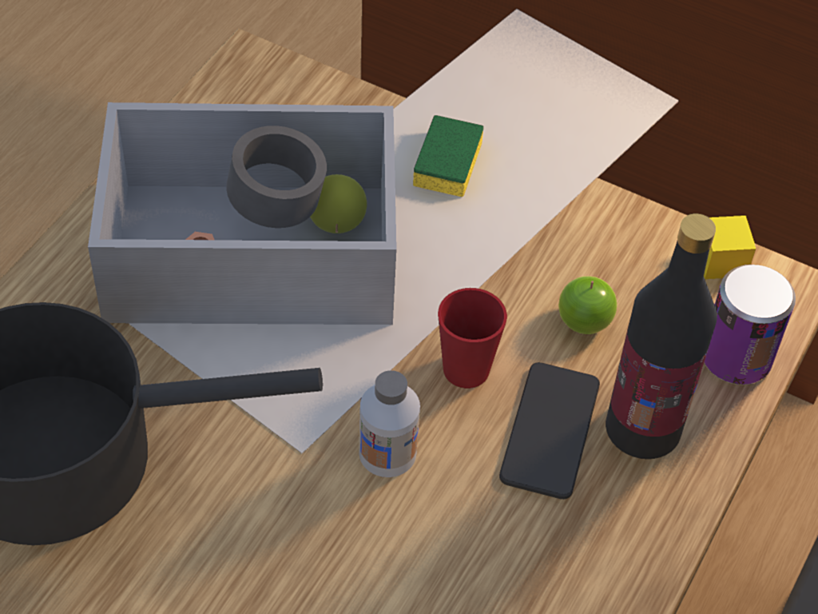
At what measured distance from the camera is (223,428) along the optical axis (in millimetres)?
1550

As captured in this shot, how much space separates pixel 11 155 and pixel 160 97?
277mm

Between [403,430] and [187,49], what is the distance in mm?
1508

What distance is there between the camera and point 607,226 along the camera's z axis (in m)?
1.74

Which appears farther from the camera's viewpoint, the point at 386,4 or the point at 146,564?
the point at 386,4

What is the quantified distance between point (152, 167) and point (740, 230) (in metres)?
0.64

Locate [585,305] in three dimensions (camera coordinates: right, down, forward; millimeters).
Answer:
(180, -1, 1600)

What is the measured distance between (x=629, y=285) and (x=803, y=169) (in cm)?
49.3

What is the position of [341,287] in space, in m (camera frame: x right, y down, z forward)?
(-0.068, -0.020, 1.587)

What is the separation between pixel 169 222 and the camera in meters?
1.71

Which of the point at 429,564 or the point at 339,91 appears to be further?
the point at 339,91

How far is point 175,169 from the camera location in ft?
5.65

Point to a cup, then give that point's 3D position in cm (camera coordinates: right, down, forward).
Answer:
(470, 323), at (6.2, 1.7, 158.8)

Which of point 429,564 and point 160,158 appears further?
point 160,158

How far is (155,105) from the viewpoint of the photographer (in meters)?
1.66

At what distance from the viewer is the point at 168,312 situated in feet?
5.29

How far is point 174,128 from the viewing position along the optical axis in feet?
5.49

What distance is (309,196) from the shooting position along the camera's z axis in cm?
160.7
